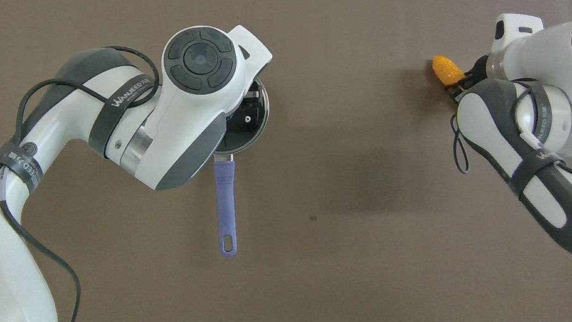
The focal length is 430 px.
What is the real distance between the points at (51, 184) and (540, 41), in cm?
85.8
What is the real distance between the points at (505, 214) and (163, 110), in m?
0.776
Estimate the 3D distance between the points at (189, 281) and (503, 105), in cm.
61.9
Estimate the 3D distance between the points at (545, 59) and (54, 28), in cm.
85.6
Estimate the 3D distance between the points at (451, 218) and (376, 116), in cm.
24.7
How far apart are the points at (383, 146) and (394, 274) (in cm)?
25.0
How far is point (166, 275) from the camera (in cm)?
82.8
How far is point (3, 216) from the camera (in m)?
0.371
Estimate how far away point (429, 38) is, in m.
0.898
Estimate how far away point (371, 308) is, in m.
0.826
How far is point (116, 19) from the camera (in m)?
0.898
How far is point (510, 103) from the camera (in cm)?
54.9
